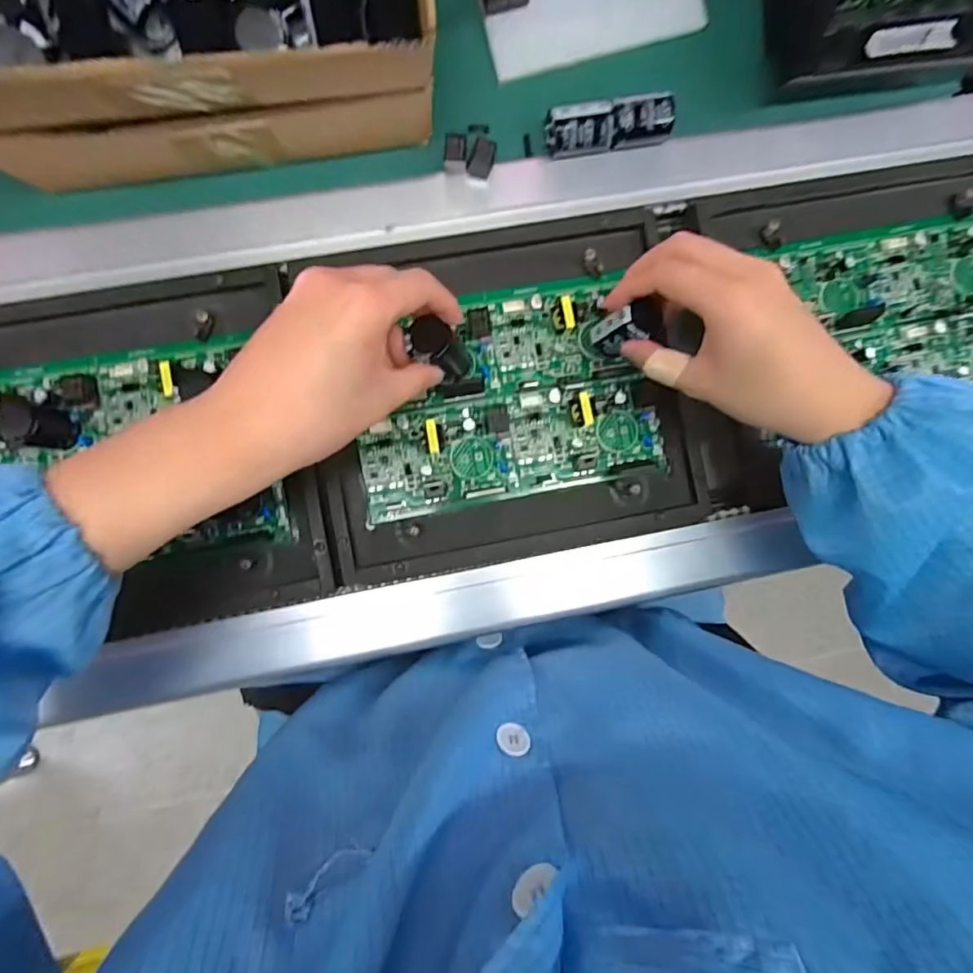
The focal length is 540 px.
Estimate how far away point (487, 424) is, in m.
0.377
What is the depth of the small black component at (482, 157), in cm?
38.5
